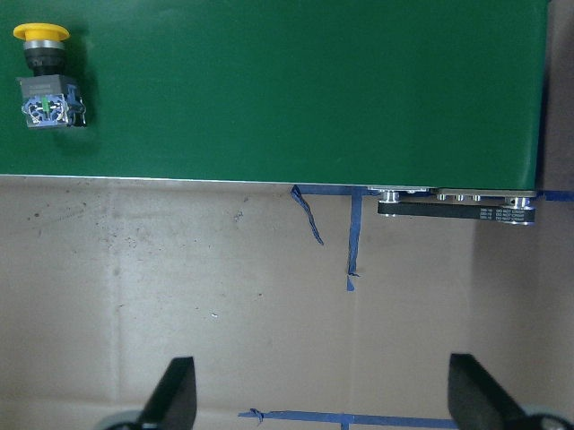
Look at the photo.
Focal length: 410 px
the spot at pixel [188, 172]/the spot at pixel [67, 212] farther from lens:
The spot at pixel [67, 212].
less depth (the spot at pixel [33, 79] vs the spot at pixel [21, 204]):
The spot at pixel [33, 79].
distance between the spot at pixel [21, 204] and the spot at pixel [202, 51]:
0.260 metres.
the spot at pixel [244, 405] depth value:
0.443 metres.
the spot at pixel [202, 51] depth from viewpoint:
0.340 metres.
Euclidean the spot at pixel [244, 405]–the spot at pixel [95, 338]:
0.175 metres.
